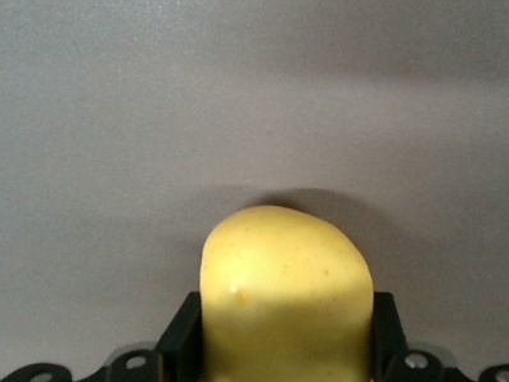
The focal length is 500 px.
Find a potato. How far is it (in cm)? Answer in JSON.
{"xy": [283, 322], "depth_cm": 13.1}
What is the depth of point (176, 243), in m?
0.16
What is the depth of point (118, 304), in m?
0.17
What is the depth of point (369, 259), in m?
0.16
